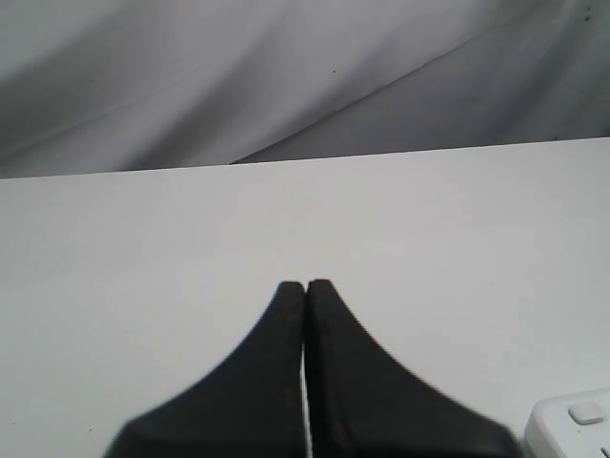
Where is the power strip at <572, 427> relative to my fingertips, in my own frame (cm)? -> The fingertips need to go 14.7 centimeters right, 13.4 centimeters down and 10.2 centimeters forward.
